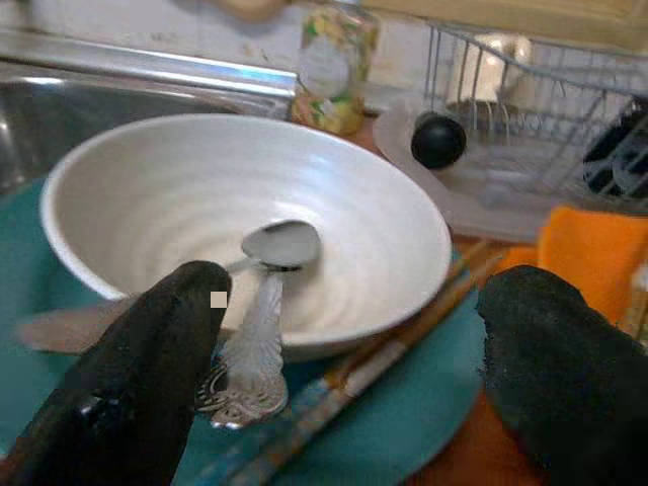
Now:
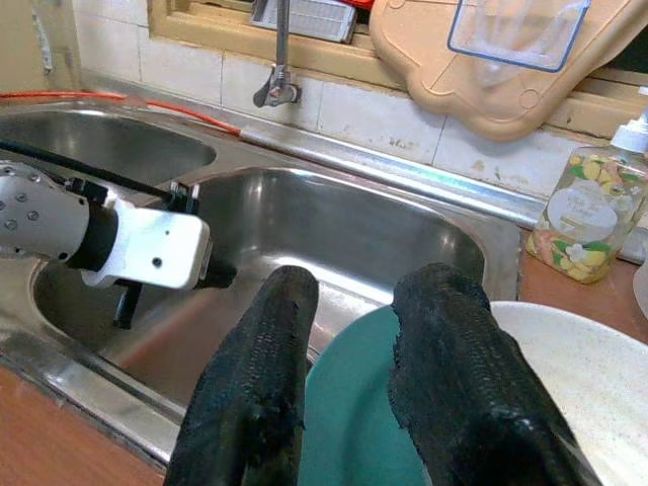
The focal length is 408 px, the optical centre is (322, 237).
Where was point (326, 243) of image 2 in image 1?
hidden
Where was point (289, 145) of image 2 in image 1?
[31, 53]
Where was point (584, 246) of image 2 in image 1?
[332, 100]
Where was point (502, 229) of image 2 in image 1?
[273, 105]
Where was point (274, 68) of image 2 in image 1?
out of view
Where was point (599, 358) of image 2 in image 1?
[286, 150]
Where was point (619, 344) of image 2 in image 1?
[298, 134]
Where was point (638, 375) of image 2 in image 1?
[315, 155]
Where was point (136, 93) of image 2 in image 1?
out of view
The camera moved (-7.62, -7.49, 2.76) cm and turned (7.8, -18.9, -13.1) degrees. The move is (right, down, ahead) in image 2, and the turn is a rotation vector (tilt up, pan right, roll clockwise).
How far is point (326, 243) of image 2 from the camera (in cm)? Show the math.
In image 1: hidden, so can't triangulate
Estimated depth ≈ 57.2 cm
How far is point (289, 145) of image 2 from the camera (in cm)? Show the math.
In image 1: (31, 53)
Lens distortion: small
With the camera's turn undone = (31, 53) rotated by (-7.8, 18.9, 13.1) degrees = (241, 100)
Shift in x = 241 − 289 = -48 px
Pixels from centre = 241 − 322 = -81 px
Depth = (focal length × move right − pixels from centre × move ahead) ÷ shift = (408 × (-7.62) − (-81) × 2.76) ÷ (-48) = (-3108.96 − (-223.56)) ÷ (-48) = -2885.4 ÷ (-48) = 60.1 cm
